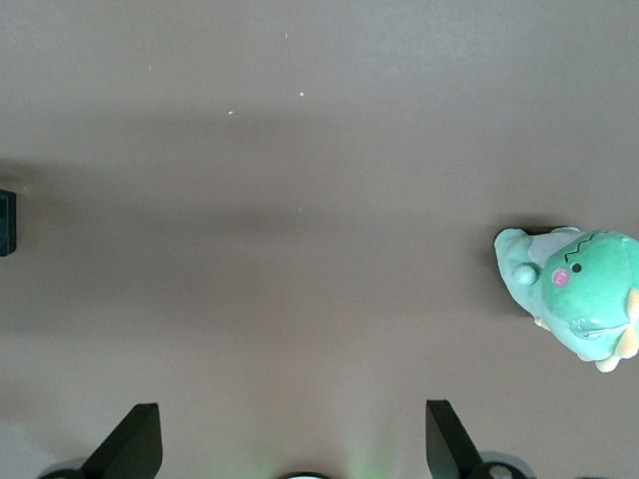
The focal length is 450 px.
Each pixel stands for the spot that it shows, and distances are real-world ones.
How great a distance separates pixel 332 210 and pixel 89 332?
1.246 ft

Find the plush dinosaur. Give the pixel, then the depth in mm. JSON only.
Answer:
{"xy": [577, 291], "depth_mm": 401}

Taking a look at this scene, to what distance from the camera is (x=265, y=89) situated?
501 mm

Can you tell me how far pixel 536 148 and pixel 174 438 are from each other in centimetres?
64.7

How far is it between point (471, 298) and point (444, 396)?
0.524ft

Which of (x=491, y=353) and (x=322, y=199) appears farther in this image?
(x=491, y=353)

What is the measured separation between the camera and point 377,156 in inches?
20.59

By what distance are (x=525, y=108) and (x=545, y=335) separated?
30.1 centimetres

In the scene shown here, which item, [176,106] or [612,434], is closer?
[176,106]

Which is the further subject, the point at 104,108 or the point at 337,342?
the point at 337,342

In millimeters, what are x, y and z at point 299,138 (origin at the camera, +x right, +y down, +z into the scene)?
(-23, -116, 518)

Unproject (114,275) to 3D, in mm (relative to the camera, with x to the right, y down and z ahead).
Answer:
(-267, 47, 589)

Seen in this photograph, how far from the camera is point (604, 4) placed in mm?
460

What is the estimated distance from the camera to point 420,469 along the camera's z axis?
2.263 feet

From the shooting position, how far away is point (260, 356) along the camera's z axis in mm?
625

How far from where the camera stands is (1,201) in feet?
1.77

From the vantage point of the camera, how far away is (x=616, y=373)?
617 millimetres

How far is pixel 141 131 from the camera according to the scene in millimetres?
522
